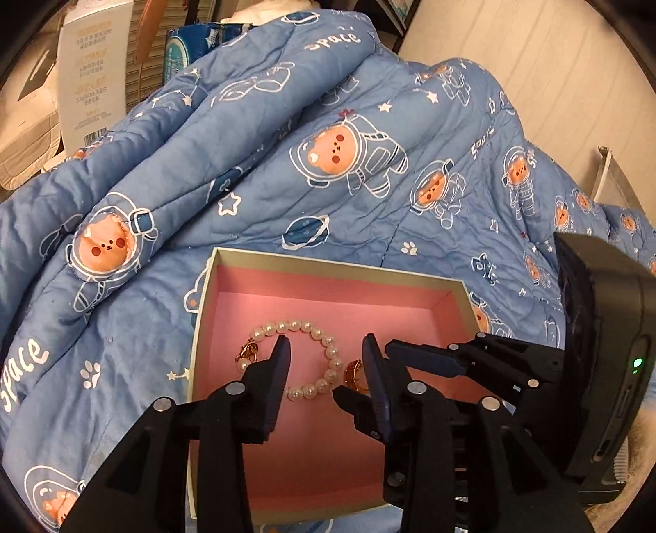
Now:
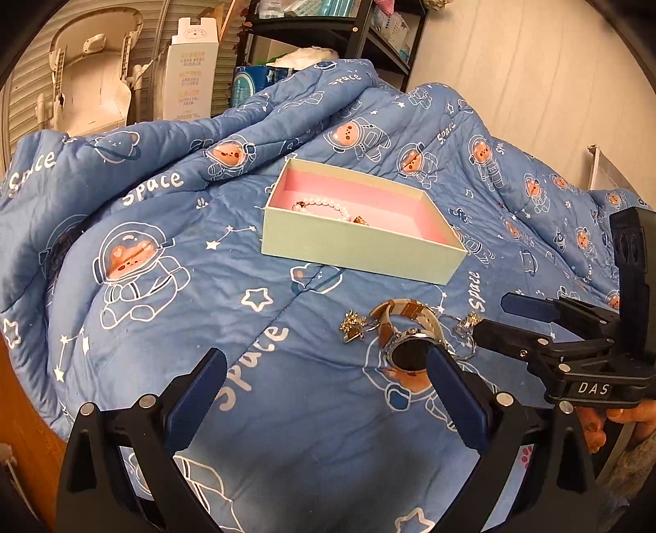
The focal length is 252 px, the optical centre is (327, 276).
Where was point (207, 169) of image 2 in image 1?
[73, 305]
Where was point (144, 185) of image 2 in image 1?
[9, 375]
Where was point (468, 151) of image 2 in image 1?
[502, 167]
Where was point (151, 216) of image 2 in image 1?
[41, 446]
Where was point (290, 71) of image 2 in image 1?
[245, 27]
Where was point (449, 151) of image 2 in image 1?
[481, 168]
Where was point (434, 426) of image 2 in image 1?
out of view
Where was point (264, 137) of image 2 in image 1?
[169, 187]
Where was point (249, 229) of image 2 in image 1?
hidden
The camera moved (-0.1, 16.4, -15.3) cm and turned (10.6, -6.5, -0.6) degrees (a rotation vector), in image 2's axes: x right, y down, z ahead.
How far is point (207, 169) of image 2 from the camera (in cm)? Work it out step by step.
Same point in image 1: (73, 305)
Lens distortion: too large to triangulate
Depth ≈ 26.0 cm
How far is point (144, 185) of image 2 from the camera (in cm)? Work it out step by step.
Same point in image 1: (9, 375)
Lens distortion: too large to triangulate
Depth ≈ 20.5 cm
